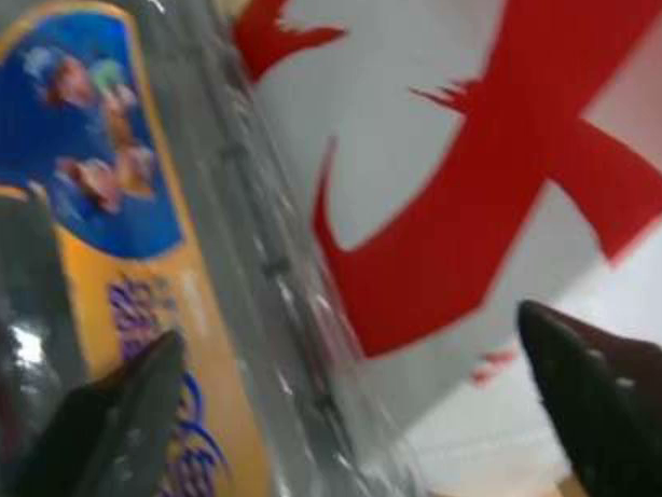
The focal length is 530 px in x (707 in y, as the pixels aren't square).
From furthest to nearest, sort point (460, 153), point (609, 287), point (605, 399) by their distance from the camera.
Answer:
point (460, 153), point (609, 287), point (605, 399)

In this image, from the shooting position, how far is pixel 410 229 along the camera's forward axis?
257mm

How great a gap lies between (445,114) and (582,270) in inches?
3.34

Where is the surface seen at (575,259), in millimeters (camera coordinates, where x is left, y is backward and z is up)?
(-94, -206, -4)

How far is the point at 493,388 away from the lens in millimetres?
214

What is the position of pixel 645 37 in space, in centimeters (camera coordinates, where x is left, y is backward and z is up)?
(-11.7, -20.5, 5.9)

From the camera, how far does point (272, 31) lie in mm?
373

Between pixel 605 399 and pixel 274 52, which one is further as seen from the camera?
pixel 274 52

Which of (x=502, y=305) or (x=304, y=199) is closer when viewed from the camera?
(x=502, y=305)

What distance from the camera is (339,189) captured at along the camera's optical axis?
0.294 meters

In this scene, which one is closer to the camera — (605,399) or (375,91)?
(605,399)

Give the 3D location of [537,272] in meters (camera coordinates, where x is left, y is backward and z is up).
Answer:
(-0.083, -0.213, -0.008)

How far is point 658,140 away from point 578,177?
27mm

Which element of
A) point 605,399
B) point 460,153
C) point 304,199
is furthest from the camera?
point 304,199

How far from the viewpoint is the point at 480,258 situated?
0.230 m

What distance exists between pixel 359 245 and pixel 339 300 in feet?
0.080

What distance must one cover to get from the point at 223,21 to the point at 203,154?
15.2 centimetres

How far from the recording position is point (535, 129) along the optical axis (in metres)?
0.224

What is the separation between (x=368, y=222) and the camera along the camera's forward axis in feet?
0.900

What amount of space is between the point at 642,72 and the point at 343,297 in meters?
0.148

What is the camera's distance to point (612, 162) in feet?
0.670

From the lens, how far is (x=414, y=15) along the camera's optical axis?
0.909ft

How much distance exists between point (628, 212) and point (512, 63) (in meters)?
0.070
